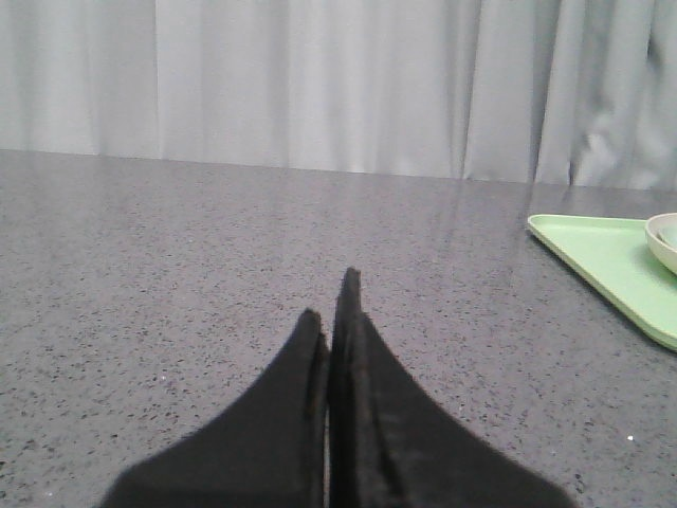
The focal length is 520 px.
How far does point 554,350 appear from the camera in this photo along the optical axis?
0.32 metres

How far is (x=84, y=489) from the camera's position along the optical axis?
0.20 meters

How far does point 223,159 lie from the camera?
2.432ft

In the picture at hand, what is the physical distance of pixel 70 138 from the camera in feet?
2.38

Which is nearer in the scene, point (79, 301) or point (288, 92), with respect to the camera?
point (79, 301)

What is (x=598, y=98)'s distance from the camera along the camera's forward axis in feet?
2.47

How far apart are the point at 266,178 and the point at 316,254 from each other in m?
0.27

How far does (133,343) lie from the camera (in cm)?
29.7

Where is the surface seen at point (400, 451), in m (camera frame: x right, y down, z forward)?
(0.008, 0.028, 0.066)

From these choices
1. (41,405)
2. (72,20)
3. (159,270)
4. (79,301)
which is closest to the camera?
(41,405)

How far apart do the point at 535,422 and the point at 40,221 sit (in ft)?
1.44

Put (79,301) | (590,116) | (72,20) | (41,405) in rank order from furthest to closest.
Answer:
(590,116), (72,20), (79,301), (41,405)

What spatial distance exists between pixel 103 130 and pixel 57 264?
1.270 feet

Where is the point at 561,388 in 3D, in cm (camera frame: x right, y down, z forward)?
(12.1, 8.6, 28.5)

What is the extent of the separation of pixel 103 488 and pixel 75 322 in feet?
0.46

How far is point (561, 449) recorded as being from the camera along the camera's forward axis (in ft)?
0.79

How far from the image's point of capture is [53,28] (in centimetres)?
67.9

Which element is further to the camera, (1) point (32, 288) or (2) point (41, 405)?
(1) point (32, 288)

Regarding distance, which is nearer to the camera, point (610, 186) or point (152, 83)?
point (152, 83)

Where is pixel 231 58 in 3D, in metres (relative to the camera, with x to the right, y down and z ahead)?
(-0.145, -0.230, 0.697)

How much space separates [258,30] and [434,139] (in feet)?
0.93

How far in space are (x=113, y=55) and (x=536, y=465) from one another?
0.69 meters

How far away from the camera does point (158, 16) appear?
0.68 meters
